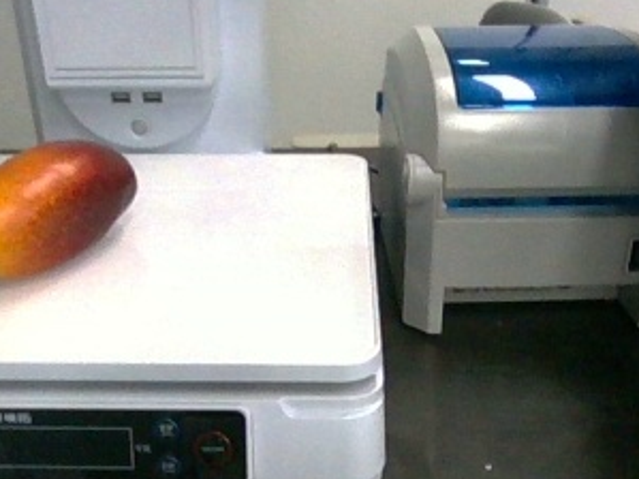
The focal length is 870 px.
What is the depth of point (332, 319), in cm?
40.9
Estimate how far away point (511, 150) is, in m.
0.507
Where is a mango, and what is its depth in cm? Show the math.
Position in the image: (30, 206)
Edges: (1, 162), (65, 264)
Size in pixels = sqrt((65 - 1)^2 + (264 - 162)^2) = 120 px
Actual size: about 5.9 cm
Distance = focal length * actual size / size in pixels = 870 * 5.9 / 120 = 42.8 cm
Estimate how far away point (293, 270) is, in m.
0.453
